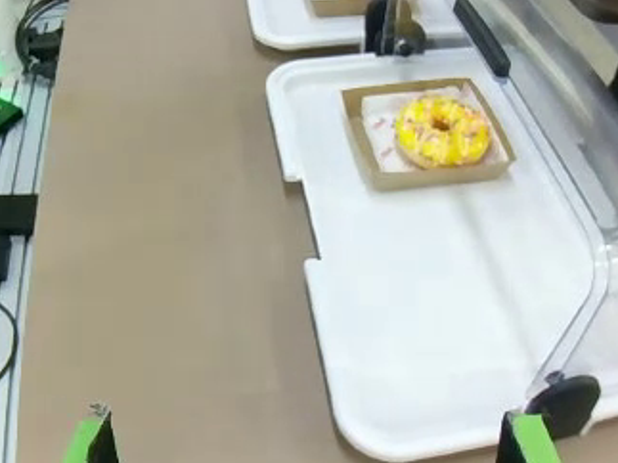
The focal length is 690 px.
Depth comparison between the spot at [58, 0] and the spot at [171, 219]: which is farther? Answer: spot at [58, 0]
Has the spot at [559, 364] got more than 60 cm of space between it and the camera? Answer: No.
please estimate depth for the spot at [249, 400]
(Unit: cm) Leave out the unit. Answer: 50.7
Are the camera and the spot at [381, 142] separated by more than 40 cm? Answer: Yes.
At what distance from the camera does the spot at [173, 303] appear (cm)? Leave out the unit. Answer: 56.5
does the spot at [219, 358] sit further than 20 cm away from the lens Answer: Yes.
